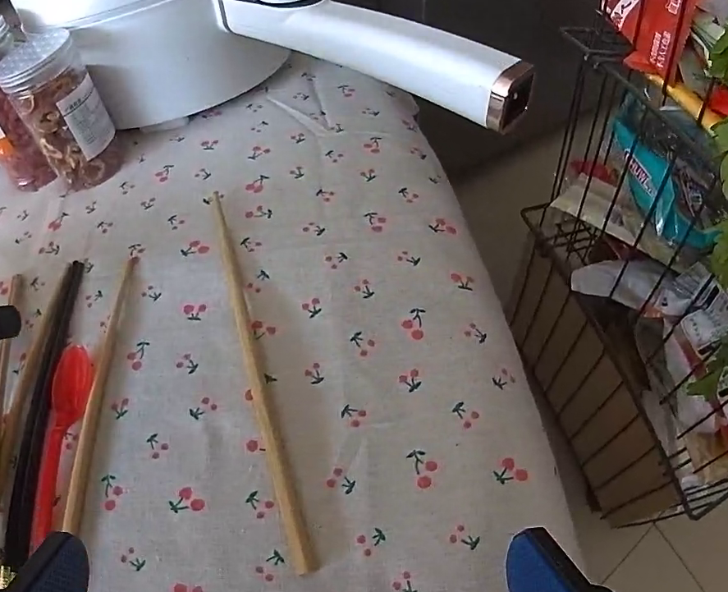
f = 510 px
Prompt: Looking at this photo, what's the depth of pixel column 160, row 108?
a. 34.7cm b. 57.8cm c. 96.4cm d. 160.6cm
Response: a

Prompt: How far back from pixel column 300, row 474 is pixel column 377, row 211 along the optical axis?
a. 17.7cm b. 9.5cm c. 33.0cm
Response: b

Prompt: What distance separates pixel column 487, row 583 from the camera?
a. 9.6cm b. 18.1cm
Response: b

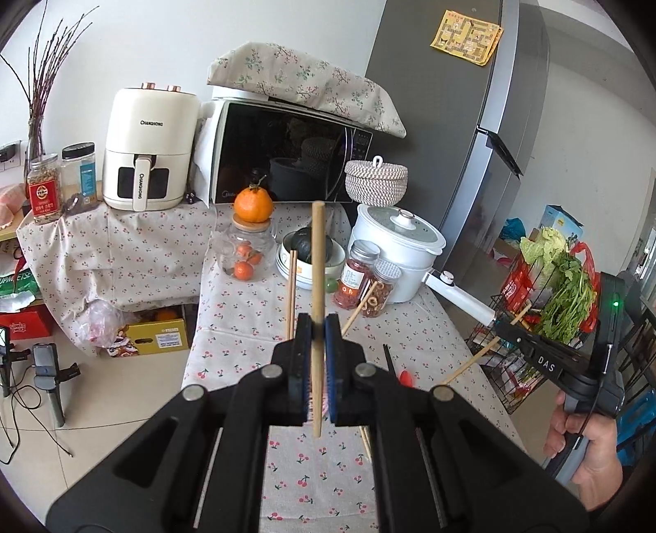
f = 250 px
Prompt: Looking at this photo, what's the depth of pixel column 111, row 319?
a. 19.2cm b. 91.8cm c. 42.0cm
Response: c

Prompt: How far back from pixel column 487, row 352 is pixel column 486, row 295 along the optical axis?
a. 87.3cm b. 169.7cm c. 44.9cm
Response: a

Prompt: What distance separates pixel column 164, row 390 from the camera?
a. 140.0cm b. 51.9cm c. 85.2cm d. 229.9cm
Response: b

